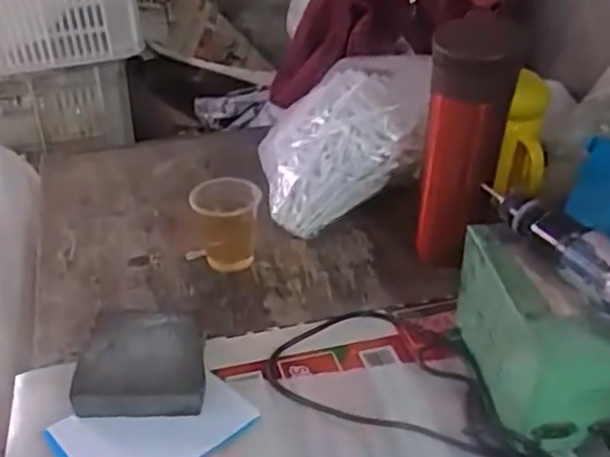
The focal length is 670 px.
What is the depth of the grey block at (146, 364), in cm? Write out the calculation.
Edges: (73, 374), (205, 374)
Actual size: about 10.7 cm
Size in the image = 205 - 73 = 132 px
Depth = focal length * actual size / size in the image = 670 * 10.7 / 132 = 54.3 cm
